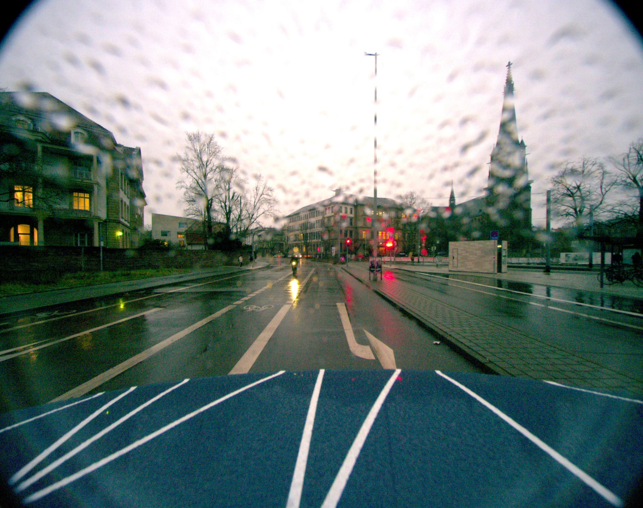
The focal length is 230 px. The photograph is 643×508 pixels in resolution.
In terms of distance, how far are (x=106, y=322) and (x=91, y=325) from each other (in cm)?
32

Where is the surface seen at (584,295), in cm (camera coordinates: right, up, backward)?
(1105, -163, -953)

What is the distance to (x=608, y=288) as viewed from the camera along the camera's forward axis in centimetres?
1145

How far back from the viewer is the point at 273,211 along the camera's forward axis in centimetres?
3775

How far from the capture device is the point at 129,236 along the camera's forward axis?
39.9 m

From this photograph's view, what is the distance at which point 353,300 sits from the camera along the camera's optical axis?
324 inches

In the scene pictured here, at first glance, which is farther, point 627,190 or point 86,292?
point 627,190

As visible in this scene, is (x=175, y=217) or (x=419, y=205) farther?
(x=175, y=217)

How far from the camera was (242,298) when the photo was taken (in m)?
9.25

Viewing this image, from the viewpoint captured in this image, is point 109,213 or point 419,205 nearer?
point 109,213

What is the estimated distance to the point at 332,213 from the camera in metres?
79.6

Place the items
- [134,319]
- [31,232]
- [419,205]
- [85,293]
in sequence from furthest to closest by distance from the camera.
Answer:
[419,205], [31,232], [85,293], [134,319]

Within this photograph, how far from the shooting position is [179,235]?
262ft

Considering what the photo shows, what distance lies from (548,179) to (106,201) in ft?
257

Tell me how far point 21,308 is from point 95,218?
28.3 metres

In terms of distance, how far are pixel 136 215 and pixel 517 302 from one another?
56.6m

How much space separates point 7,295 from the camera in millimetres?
9068

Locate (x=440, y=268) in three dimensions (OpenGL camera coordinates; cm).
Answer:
(1318, -134, -2536)

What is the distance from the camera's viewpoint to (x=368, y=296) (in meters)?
8.99

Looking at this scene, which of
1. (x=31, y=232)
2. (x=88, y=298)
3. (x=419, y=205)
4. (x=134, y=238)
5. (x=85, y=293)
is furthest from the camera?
(x=419, y=205)

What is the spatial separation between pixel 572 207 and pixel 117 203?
256 feet

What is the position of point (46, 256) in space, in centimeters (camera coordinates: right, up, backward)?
(-2354, -1, -1926)

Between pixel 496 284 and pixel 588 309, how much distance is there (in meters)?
9.03
